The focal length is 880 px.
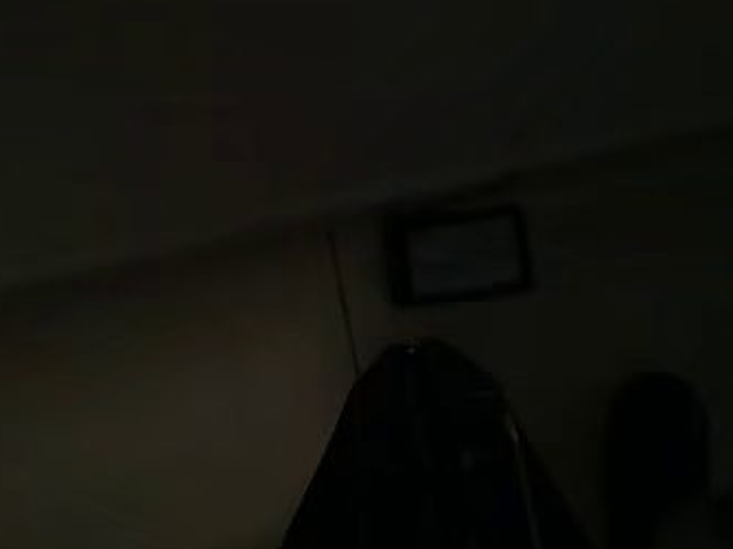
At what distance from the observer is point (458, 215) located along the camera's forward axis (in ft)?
2.146

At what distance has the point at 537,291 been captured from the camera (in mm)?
648

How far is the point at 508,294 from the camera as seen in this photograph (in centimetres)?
65.0

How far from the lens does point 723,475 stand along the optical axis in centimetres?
62.3

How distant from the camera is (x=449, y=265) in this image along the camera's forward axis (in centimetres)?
65.5

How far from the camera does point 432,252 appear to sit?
657 millimetres

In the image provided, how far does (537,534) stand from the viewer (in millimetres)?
73

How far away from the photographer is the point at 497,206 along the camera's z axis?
0.650 metres

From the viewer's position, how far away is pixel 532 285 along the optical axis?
0.648 metres
